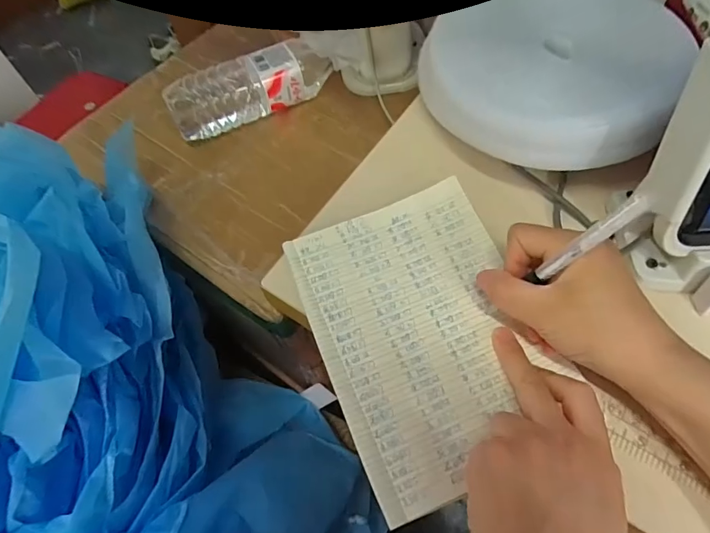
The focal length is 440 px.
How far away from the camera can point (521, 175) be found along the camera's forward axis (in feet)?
1.236

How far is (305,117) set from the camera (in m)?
0.542

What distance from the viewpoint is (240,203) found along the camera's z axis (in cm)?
46.7

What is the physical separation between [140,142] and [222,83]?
0.122 metres

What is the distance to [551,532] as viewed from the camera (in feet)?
0.697

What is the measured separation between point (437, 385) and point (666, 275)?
7.32 inches

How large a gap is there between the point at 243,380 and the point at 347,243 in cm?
29.3

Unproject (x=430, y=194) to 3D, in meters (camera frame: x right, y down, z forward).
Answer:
(0.062, -0.059, 0.362)

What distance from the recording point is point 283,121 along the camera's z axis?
540 mm

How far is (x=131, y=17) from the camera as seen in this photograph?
6.148ft

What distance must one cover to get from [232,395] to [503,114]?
415mm

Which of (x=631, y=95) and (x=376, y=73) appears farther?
(x=376, y=73)

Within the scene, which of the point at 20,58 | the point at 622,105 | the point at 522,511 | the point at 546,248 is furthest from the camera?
the point at 20,58

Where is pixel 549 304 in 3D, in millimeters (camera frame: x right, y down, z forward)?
(118, 23, 267)

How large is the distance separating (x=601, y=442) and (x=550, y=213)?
18.3 cm

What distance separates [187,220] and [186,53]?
0.311 meters

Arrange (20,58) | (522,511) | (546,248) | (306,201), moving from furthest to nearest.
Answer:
1. (20,58)
2. (306,201)
3. (546,248)
4. (522,511)

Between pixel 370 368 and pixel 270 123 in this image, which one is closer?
pixel 370 368

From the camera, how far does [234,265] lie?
0.432 metres

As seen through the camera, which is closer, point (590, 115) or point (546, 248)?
point (546, 248)

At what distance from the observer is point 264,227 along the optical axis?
45.5 cm

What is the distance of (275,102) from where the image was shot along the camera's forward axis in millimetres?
523

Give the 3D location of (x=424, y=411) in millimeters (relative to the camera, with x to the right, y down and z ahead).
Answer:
(45, 95, 289)
